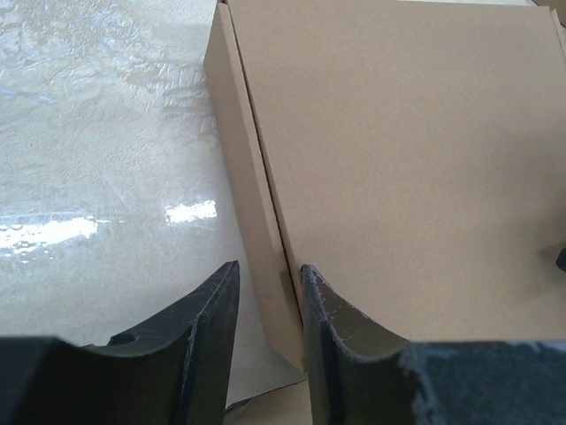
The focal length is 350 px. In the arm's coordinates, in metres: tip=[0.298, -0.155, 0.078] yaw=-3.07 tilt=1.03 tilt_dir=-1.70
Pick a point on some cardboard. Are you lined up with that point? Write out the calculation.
Cardboard: at (408, 139)
Spot straight below the gripper: (267, 272)
Offset right in the image: about 0.080 m
Offset up in the image: about 0.071 m
Image right, in the arm's axes = (cos(yaw), sin(yaw)) = (cos(-3.07), sin(-3.07)) = (-0.997, -0.072)
Image up, in the arm's axes = (-sin(yaw), cos(yaw)) = (0.072, -0.997)
Move = offset right * image right + offset up * image up = 0.080 * (-0.997, -0.072) + 0.071 * (0.072, -0.997) = (-0.075, -0.077) m
New position = tip + move = (0.298, -0.155) + (-0.075, -0.077) = (0.223, -0.232) m
Distance to move = sqrt((-0.075)^2 + (-0.077)^2) = 0.107 m
Lined up (within 0.02 m)? 0.107 >= 0.02, so no
